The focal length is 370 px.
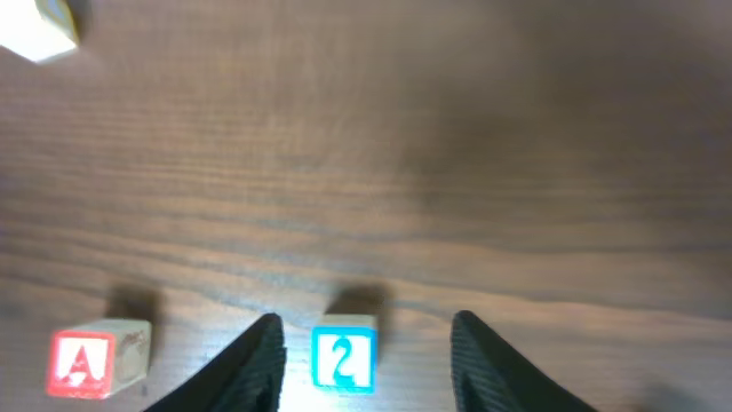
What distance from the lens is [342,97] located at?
0.720 ft

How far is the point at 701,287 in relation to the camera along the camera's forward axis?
0.642 feet

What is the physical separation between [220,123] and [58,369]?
150 mm

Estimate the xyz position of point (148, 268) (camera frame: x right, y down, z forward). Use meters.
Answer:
(-0.125, 0.037, 0.214)

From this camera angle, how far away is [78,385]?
0.179 m

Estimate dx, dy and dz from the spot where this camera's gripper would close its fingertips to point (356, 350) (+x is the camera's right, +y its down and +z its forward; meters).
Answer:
(-0.003, 0.033, 0.077)

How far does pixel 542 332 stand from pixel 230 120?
21.3 cm

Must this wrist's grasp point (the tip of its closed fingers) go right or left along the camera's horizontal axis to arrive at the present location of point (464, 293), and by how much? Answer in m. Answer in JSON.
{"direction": "right", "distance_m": 0.056}

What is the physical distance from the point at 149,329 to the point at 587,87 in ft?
0.936

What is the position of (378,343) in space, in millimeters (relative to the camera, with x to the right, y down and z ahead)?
(8, 76, 202)

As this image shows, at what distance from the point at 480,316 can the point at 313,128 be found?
0.141 metres

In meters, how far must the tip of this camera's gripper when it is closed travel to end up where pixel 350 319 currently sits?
0.097

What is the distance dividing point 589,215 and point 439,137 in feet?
0.305

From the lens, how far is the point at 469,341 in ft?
0.257

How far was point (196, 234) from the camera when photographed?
215 mm

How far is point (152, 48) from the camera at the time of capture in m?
0.230

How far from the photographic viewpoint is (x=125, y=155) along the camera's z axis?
22.3 cm

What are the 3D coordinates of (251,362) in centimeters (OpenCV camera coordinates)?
(-2.2, 3.1, 7.3)

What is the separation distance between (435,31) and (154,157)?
0.184 m

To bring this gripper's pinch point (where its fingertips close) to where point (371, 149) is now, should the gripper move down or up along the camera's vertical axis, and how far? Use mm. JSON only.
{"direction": "up", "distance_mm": 66}

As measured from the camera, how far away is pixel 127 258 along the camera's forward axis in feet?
0.708

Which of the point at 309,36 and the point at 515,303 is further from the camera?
the point at 309,36

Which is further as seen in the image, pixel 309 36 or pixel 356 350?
pixel 309 36

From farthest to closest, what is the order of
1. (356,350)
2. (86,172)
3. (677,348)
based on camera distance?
(86,172) → (677,348) → (356,350)

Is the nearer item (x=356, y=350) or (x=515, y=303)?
(x=356, y=350)

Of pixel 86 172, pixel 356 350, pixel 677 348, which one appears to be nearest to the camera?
pixel 356 350

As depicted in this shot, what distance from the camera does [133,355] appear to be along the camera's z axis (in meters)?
0.194
